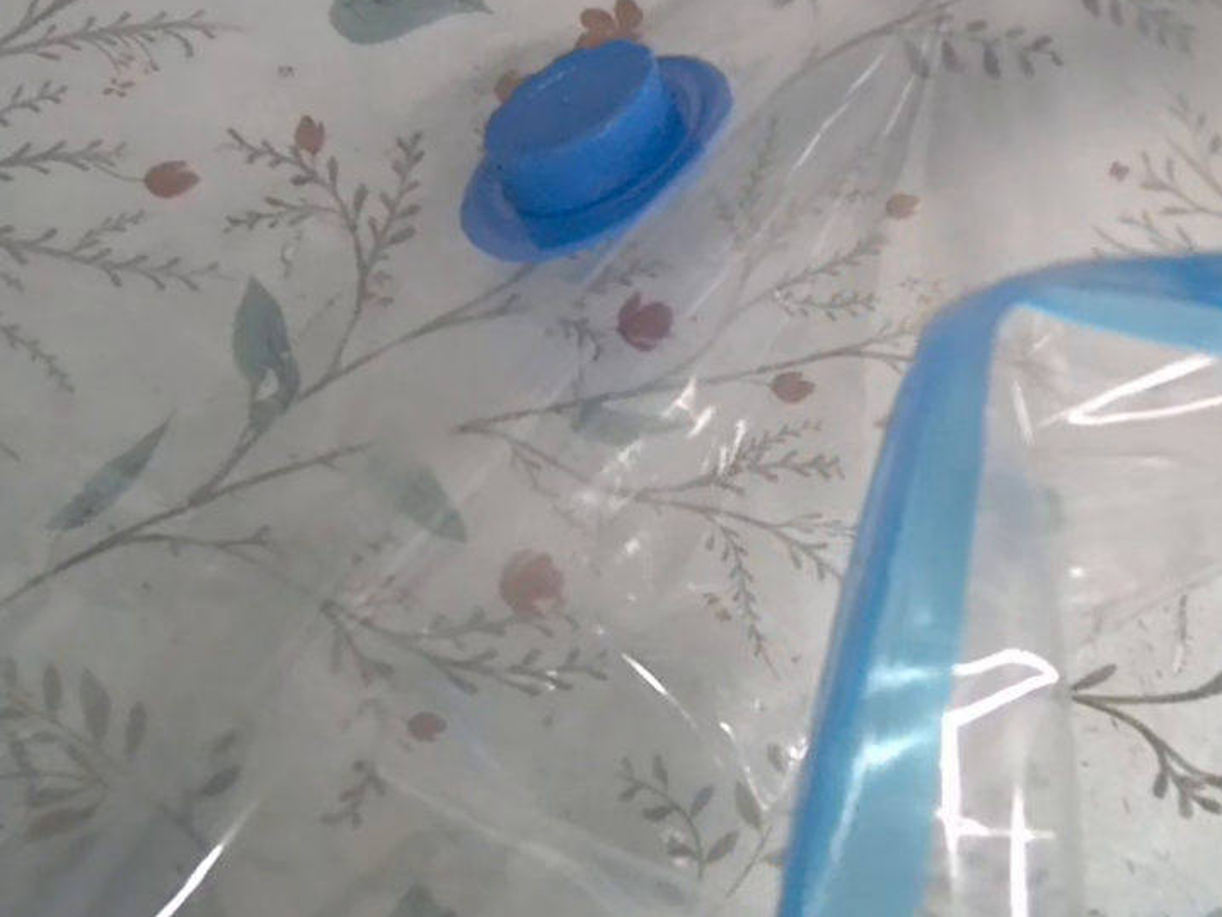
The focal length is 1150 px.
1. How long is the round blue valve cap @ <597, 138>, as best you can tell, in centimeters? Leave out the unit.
6.0
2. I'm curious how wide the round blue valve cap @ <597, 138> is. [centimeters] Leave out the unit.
3.3
